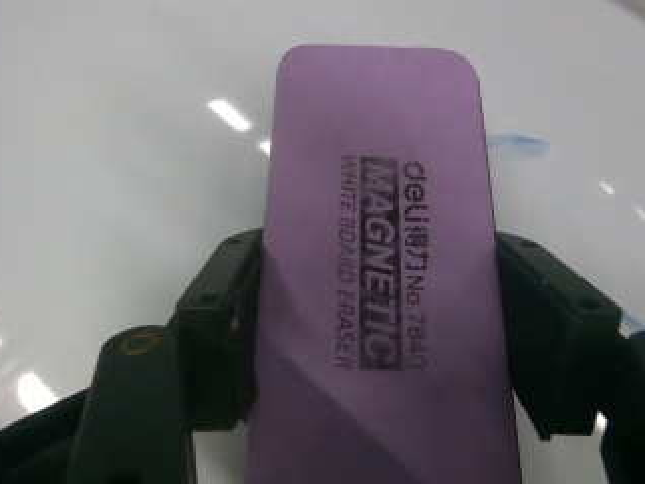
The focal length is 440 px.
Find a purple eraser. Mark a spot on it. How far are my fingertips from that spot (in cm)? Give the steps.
Where the fingertips would meet: pixel (366, 267), depth ~ 11.2 cm
Purple eraser: pixel (383, 408), depth ~ 7.4 cm
Forward = object depth - fingertip depth = 7.4 - 11.2 = -3.8 cm
Right of the fingertips ~ 0.0 cm
Down from the fingertips ~ 2.2 cm
Straight-line distance = sqrt(forward**2 + right**2 + down**2) = sqrt((-3.8)**2 + 0.0**2 + 2.2**2) = 4.4 cm
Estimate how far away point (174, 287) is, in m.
0.117
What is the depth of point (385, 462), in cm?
7.2
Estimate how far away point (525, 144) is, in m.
0.141
